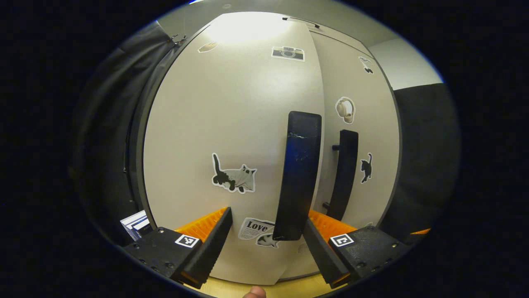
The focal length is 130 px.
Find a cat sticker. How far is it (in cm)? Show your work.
Position in the image: (233, 178)
Opposite edges: (213, 169), (255, 184)
Size in the image = √((255 - 213)² + (184 - 169)²) = 45 px
Physical size ≈ 5.0 cm
Depth = focal length × physical size / size in the image = 130 × 5.0 / 45 = 14.4 cm
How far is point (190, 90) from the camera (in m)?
0.143
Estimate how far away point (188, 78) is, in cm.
14.4
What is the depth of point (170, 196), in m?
0.140
